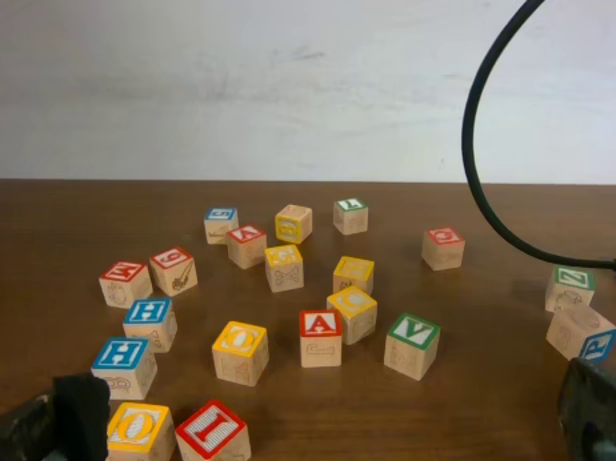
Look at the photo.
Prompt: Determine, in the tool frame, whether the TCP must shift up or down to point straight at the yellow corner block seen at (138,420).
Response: down

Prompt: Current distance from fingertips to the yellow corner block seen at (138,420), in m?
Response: 0.198 m

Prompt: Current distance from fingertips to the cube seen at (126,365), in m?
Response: 0.232 m

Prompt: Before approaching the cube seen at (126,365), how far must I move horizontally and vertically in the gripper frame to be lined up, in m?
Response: left by 0.128 m, down by 0.127 m

